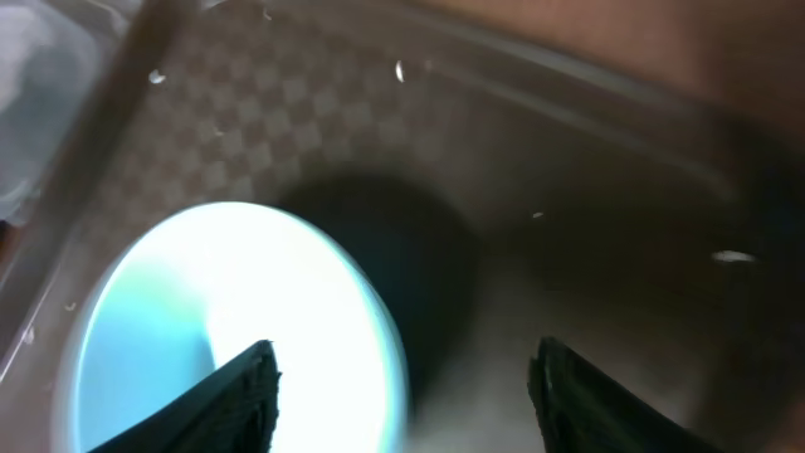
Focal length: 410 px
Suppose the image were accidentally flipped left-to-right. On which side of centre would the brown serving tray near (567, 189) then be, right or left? left
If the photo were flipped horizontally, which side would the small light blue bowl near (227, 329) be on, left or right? right
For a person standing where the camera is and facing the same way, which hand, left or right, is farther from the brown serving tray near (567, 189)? left
